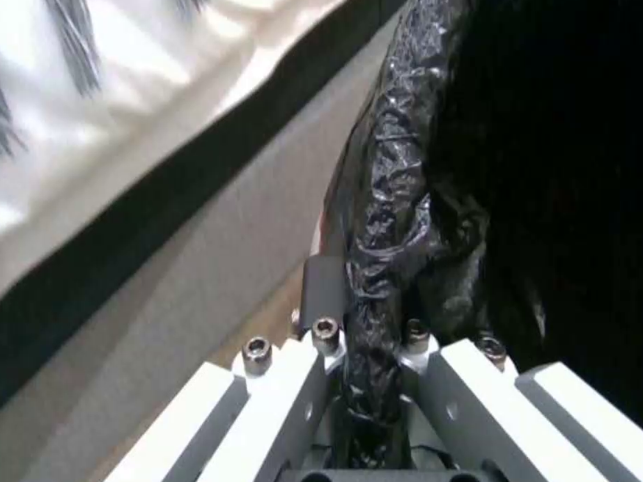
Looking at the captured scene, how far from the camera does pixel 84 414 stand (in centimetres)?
37.2

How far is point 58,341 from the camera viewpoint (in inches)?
11.09

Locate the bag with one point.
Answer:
(382,226)

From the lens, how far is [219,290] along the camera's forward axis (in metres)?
0.445

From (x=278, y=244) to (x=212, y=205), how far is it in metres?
0.128

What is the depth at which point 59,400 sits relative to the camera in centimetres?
34.5

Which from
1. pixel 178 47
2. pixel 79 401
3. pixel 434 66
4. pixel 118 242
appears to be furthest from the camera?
pixel 79 401

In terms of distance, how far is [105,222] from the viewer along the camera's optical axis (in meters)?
0.278

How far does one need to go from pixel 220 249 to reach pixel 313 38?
0.746 ft

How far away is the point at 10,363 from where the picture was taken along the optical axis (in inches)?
10.04

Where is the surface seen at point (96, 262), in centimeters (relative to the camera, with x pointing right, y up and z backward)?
(-19.0, -1.3, -28.4)

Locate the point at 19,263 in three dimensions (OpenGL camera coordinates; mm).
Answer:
(-199, -11, -221)

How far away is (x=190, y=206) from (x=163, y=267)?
65mm

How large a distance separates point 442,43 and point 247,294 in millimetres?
416

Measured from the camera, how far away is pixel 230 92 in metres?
0.302

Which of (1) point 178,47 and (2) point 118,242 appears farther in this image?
(2) point 118,242

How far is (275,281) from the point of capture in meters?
0.520

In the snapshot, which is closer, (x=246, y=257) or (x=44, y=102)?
(x=44, y=102)
